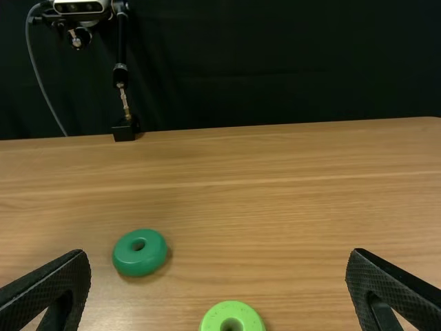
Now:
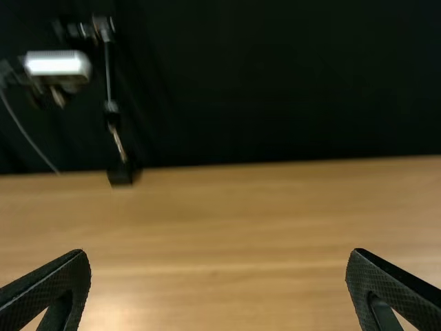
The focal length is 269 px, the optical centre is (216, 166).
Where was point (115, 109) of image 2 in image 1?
[124, 68]
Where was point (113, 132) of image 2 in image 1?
[120, 89]
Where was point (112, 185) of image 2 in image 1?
[116, 140]
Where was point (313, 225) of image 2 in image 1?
[306, 156]
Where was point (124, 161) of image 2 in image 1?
[128, 117]
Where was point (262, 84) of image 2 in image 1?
[256, 57]
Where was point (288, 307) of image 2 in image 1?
[281, 205]
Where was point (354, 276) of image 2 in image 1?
on the gripper
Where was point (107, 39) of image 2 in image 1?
[121, 12]
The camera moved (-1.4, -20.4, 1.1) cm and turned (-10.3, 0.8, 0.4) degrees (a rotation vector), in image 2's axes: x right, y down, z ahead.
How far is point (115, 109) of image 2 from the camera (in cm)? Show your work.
In image 1: (124, 68)
Lens distortion: small
Corrected for the turn = (124, 68) rotated by (10.3, -0.8, -0.4) degrees = (110, 9)
Disparity in y = 9 − 109 = -100 px
Pixels from centre = 9 − 166 = -157 px
Depth = (focal length × move down − pixels from centre × move ahead) ÷ disparity = (269 × (-20.4) − (-157) × 1.1) ÷ (-100) = (-5487.6 − (-172.7)) ÷ (-100) = -5314.9 ÷ (-100) = 53.1 cm
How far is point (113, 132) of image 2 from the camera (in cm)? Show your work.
In image 1: (120, 89)
Lens distortion: small
Corrected for the turn = (120, 89) rotated by (10.3, -0.8, -0.4) degrees = (108, 33)
Disparity in y = 33 − 132 = -99 px
Pixels from centre = 33 − 166 = -133 px
Depth = (focal length × move down − pixels from centre × move ahead) ÷ disparity = (269 × (-20.4) − (-133) × 1.1) ÷ (-99) = (-5487.6 − (-146.3)) ÷ (-99) = -5341.3 ÷ (-99) = 54.0 cm
